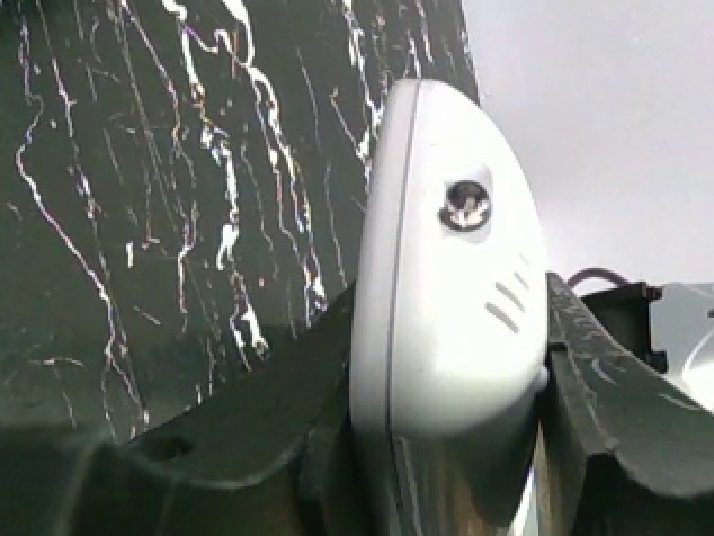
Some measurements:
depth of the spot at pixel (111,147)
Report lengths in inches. 12.0 inches
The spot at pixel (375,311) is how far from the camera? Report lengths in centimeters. 8.6 centimeters
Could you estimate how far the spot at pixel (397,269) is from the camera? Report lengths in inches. 3.4 inches
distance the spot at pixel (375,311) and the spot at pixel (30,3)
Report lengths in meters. 0.231 meters
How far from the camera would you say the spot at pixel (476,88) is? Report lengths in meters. 0.758 meters
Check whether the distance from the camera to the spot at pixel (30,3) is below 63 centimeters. Yes
